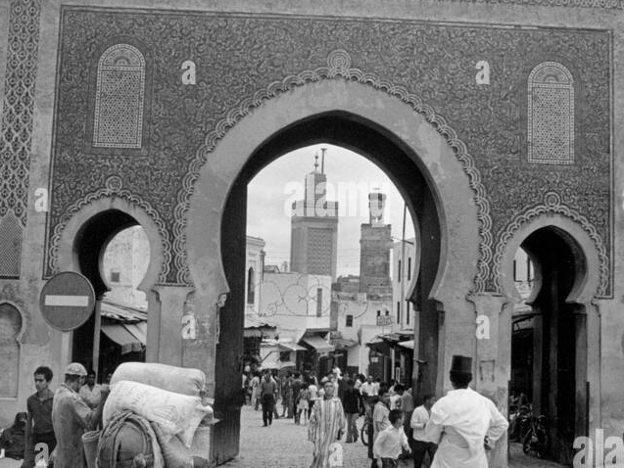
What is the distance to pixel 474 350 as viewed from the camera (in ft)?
49.7

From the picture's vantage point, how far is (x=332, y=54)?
15.7 m

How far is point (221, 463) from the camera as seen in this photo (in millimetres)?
16513

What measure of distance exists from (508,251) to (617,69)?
3.32m

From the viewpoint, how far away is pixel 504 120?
15.7m

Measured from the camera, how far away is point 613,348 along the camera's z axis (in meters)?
15.3

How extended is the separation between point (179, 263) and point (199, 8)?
3.89 m

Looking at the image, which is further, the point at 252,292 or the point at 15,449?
the point at 252,292

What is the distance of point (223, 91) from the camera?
15586 millimetres

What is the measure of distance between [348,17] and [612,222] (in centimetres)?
506

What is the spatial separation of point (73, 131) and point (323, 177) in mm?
46485

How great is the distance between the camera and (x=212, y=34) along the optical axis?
1573cm

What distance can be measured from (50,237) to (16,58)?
2.76m

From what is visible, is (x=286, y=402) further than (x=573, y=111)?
Yes

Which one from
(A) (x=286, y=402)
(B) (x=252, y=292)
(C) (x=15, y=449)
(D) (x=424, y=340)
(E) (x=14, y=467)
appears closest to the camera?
(C) (x=15, y=449)

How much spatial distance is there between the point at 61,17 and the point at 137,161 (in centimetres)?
251

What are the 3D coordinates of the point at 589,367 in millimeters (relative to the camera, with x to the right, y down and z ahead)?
(4103, 1979, 15281)

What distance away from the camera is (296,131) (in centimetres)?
1706

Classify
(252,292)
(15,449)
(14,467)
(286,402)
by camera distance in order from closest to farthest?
(15,449) → (14,467) → (286,402) → (252,292)

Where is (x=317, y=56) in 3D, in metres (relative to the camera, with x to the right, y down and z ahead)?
(0.09, -2.68, 15.71)

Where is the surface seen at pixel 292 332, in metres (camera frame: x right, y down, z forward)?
(-1.13, 5.71, 60.23)

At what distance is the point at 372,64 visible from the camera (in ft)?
51.5
